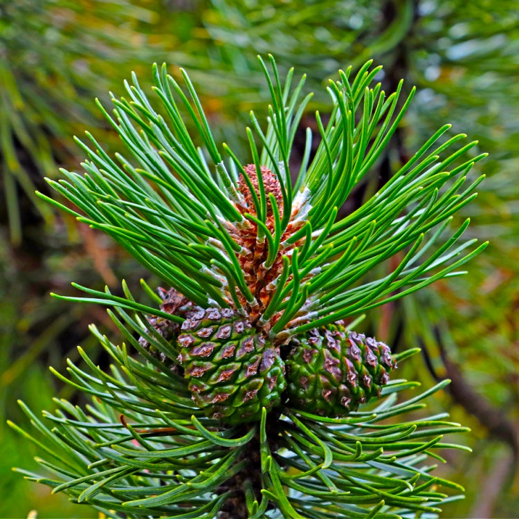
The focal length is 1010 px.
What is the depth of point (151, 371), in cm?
31.6
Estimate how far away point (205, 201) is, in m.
0.302
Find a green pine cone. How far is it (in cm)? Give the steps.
Pixel: (229, 366)
Edge pixels: (193, 315), (261, 410)
Size in the image = √((261 - 193)² + (410 - 315)²) = 117 px
Physical size ≈ 3.5 cm
Depth = focal length · physical size / size in the image = 1010 · 3.5 / 117 = 30.2 cm
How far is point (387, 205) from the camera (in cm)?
30.6
